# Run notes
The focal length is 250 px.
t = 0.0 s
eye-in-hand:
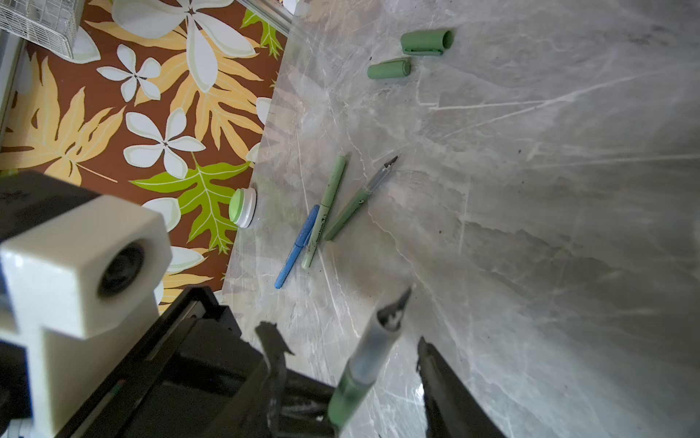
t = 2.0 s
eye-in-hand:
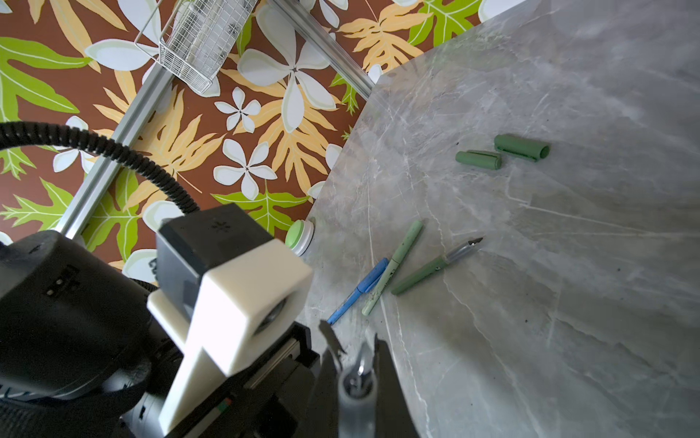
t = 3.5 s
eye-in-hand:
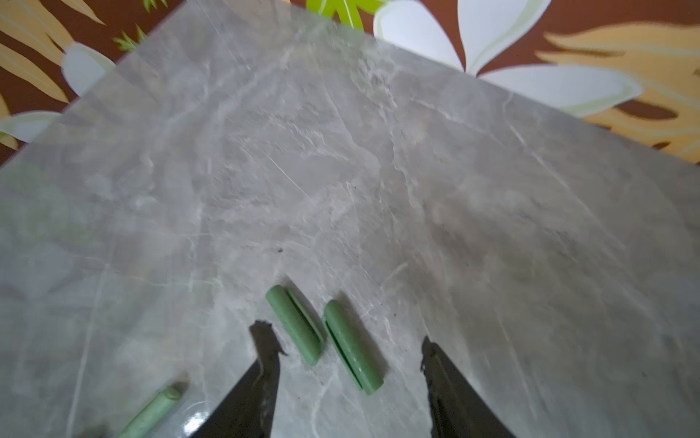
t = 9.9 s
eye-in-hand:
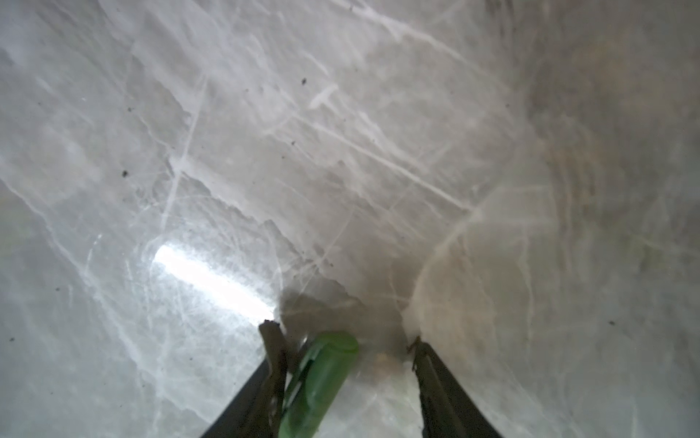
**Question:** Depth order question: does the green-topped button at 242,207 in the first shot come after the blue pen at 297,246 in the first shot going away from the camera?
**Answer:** yes

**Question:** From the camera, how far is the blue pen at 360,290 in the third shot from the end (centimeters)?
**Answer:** 35.2 cm

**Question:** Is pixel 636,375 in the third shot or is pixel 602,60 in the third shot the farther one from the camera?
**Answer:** pixel 602,60 in the third shot

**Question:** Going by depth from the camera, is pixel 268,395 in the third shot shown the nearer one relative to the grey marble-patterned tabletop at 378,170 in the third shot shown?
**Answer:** yes

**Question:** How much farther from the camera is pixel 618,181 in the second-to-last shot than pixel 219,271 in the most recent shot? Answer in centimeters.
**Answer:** 8.6 cm

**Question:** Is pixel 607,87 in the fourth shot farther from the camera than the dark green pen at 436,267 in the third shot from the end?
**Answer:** no

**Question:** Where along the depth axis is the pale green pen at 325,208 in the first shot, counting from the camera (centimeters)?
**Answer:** 29.6 cm

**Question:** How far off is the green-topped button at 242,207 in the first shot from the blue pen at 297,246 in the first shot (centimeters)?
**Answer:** 25.2 cm

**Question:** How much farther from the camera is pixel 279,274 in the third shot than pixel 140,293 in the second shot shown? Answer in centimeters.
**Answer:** 5.1 cm

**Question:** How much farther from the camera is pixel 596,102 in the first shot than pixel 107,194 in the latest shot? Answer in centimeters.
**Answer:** 4.2 cm

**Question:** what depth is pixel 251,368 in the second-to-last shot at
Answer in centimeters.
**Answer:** 7.9 cm

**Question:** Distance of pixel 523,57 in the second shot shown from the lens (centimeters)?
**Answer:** 31.3 cm

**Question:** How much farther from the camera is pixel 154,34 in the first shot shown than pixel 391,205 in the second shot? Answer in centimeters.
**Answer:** 11.1 cm

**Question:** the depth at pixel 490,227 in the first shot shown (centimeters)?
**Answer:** 15.5 cm

